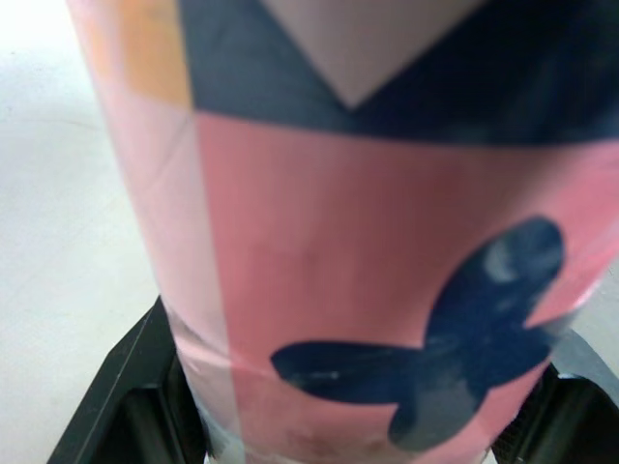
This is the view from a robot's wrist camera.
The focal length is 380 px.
What's the camera's distance to the surface at <579, 360>?
6.1 cm

Along the viewing direction, how far away is the surface at <13, 356>?
10.0 cm

How far from the camera would you say the surface at <252, 437> is?
6.0 cm

